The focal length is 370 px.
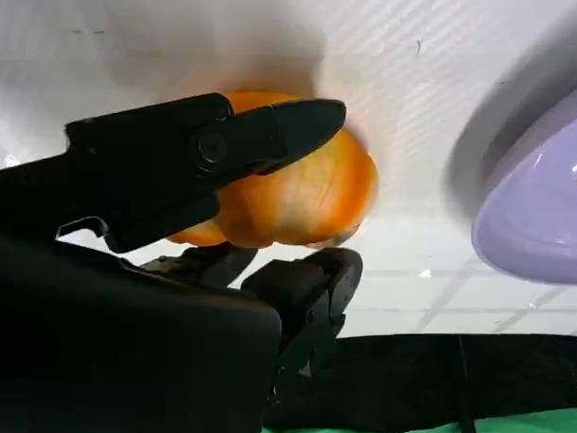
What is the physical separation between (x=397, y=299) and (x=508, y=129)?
20.5 cm

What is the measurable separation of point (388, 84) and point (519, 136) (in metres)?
0.067

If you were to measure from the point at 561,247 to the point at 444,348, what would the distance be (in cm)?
49.6

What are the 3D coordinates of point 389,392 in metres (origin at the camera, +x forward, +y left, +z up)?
(0.606, -0.166, -0.290)

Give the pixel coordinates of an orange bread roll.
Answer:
[307,191]

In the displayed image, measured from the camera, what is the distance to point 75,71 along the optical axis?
0.141 m

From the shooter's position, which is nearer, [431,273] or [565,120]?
[565,120]

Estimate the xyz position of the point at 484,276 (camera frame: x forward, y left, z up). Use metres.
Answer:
(0.283, -0.150, -0.046)

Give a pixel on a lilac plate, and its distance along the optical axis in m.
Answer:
(544,206), 0.191 m

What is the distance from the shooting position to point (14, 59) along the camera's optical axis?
5.40 inches

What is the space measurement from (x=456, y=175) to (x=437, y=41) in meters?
0.077

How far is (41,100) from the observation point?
153 millimetres

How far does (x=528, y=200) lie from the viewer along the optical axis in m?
0.187

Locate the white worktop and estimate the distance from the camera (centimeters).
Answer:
(222, 36), 12.8 centimeters

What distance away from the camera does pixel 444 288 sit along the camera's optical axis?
30.5 cm

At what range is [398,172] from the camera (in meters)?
0.185

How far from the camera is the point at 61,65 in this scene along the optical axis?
13.9 centimetres

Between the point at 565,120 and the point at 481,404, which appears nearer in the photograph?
the point at 565,120

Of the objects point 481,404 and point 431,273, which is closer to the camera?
point 431,273

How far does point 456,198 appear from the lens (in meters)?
0.201
